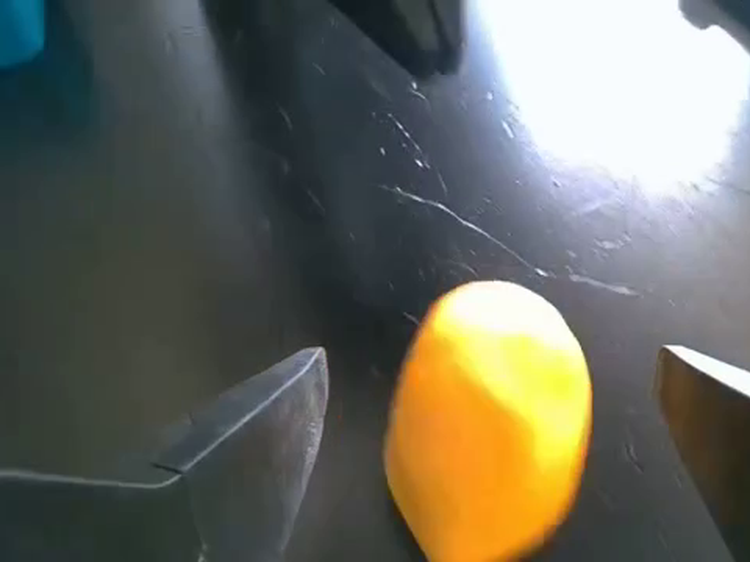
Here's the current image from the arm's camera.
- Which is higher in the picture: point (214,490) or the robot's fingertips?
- the robot's fingertips
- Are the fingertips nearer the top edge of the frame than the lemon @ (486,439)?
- yes
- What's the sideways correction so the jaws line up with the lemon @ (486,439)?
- left by 0.3 centimeters
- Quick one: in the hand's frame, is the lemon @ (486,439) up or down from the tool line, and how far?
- down by 1.9 centimeters
